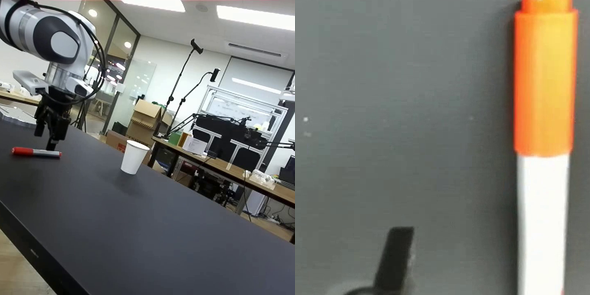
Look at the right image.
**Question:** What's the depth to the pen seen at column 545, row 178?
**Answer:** 17.5 cm

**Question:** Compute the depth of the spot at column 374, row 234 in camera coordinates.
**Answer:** 19.4 cm

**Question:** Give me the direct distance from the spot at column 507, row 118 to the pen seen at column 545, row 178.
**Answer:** 2.4 cm

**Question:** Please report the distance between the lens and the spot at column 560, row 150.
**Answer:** 17.2 cm

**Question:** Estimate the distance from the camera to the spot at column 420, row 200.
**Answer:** 19.1 cm

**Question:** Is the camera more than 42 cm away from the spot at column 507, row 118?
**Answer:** no

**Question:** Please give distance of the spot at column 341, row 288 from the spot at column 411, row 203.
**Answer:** 4.3 cm

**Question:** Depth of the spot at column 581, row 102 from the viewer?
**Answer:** 18.4 cm

